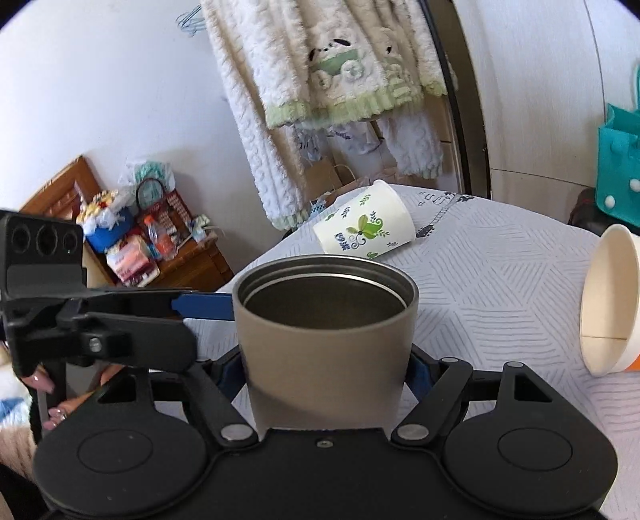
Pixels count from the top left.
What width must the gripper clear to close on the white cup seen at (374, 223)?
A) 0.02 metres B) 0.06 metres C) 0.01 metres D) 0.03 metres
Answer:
B) 0.06 metres
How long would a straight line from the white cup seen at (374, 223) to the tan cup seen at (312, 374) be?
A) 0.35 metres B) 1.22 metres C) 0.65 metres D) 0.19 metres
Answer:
D) 0.19 metres
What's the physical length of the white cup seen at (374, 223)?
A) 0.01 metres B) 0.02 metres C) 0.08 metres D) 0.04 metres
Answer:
C) 0.08 metres
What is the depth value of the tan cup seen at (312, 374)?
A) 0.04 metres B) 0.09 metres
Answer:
B) 0.09 metres
